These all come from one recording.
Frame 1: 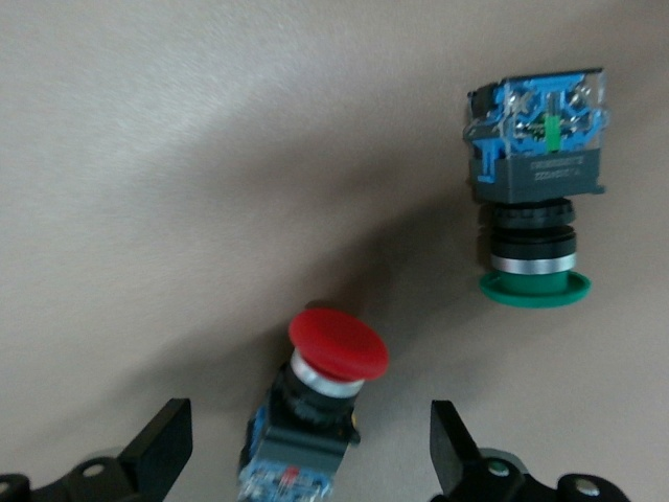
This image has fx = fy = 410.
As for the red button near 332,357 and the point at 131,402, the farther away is the point at 131,402.
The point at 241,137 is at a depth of 147 millimeters.
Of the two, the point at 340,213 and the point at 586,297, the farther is the point at 586,297.
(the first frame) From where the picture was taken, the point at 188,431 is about 149 millimeters away.
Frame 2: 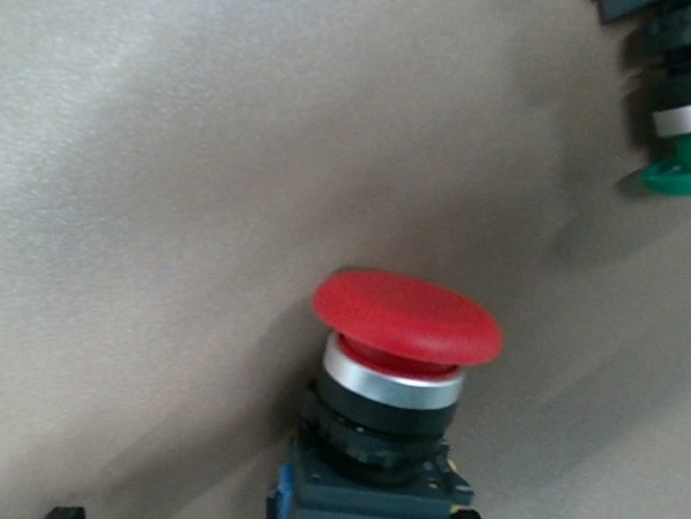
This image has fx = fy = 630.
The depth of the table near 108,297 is 138 millimeters.
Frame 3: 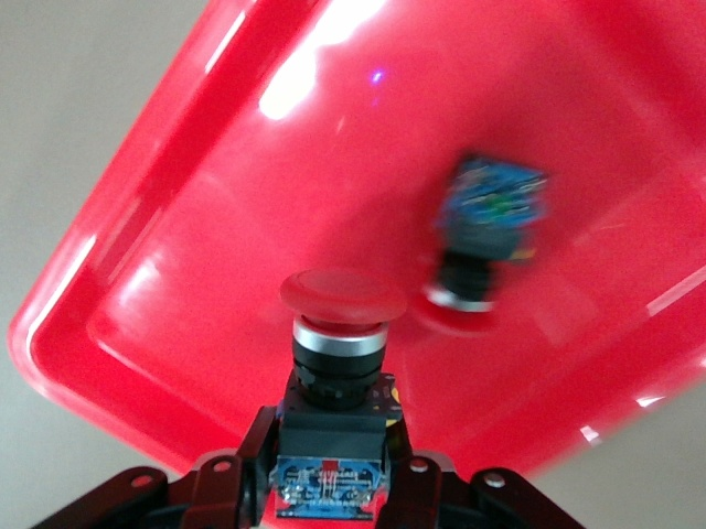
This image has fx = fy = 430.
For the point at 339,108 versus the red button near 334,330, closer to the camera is the red button near 334,330.
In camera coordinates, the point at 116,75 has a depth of 190 millimeters.
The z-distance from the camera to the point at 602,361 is 233 millimeters.
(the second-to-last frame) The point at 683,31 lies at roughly 126 millimeters from the camera.
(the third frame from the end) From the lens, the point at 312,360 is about 147 millimeters away.
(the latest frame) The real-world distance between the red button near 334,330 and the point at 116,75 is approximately 157 millimeters.
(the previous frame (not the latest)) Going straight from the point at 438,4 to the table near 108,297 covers 97 millimeters.
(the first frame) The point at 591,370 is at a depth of 199 millimeters.
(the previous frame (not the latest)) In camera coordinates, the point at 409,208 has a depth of 145 millimeters.
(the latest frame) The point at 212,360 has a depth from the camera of 256 millimeters.
